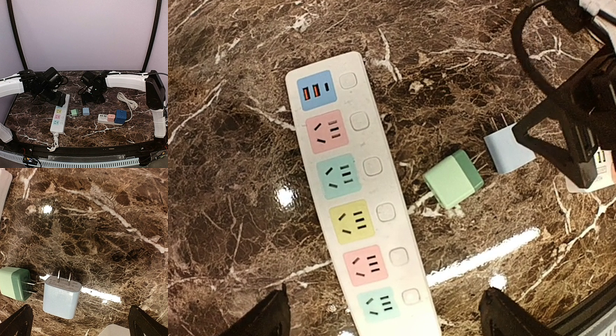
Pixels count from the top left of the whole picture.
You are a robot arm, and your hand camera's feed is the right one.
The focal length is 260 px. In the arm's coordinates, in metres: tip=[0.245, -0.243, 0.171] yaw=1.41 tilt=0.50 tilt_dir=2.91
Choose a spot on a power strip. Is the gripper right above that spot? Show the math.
Power strip: pixel (355, 221)
Where the gripper would land: (382, 242)
Offset right in the picture ~ -0.024 m
Offset up in the picture ~ 0.020 m
Picture right, in the arm's axes = (cos(yaw), sin(yaw)) = (cos(1.41), sin(1.41)) = (0.160, 0.987)
Picture up, in the arm's axes = (-sin(yaw), cos(yaw)) = (-0.987, 0.160)
Move = offset right * picture right + offset up * picture up = -0.024 * (0.160, 0.987) + 0.020 * (-0.987, 0.160) = (-0.024, -0.020) m
New position = tip + move = (0.245, -0.243) + (-0.024, -0.020) = (0.221, -0.263) m
Length of the move = sqrt((-0.024)**2 + (-0.020)**2) = 0.031 m
Lined up (within 0.02 m)? 0.031 >= 0.02, so no
